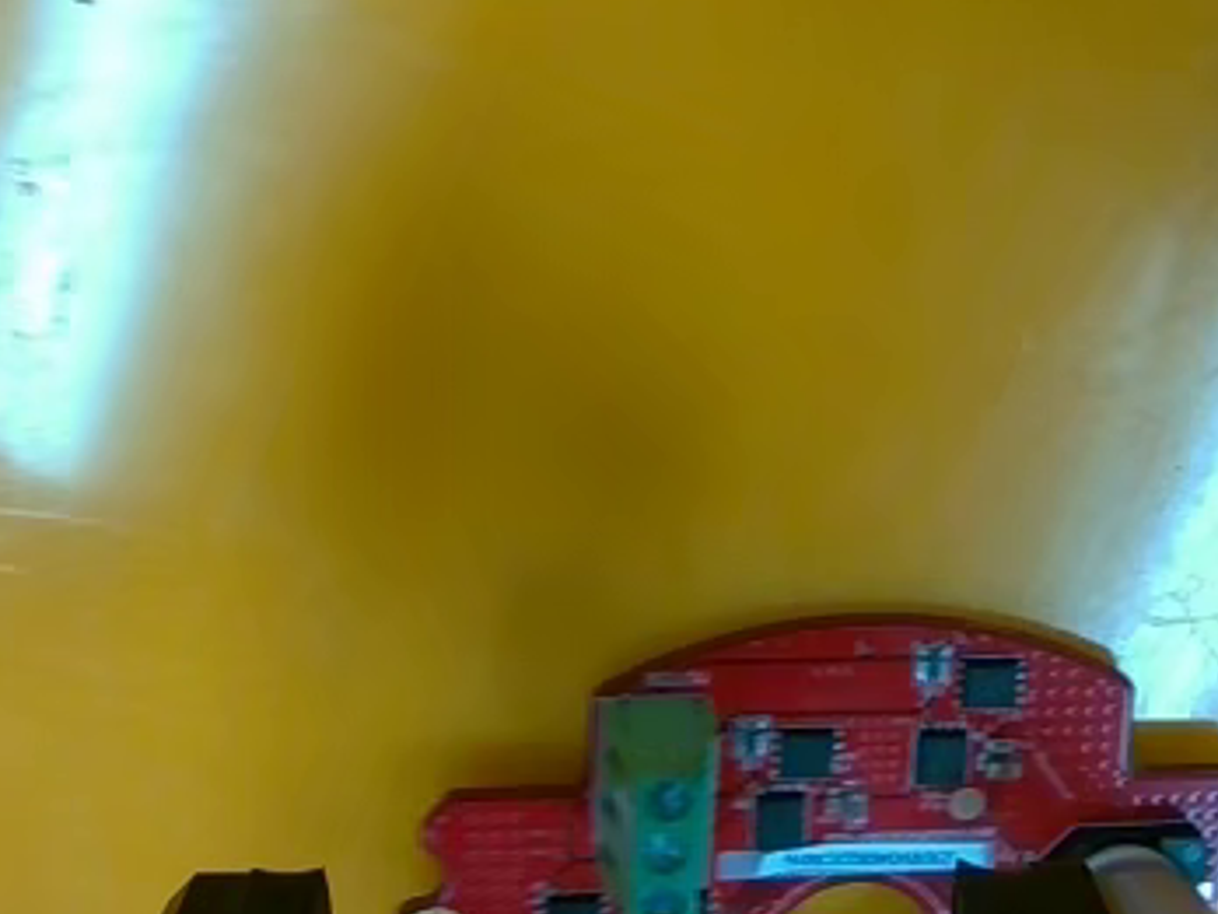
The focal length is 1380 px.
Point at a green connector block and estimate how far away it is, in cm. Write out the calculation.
Location: (652, 779)
Edges: (596, 815), (712, 815)
Apparent span = 712 - 596 = 116 px
Actual span: about 1.1 cm
Depth = focal length * actual span / apparent span = 1380 * 1.1 / 116 = 13.1 cm
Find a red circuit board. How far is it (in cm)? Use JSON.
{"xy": [1051, 740], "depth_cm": 13.6}
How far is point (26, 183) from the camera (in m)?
0.113
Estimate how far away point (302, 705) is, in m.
0.131
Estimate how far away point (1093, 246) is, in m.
0.122
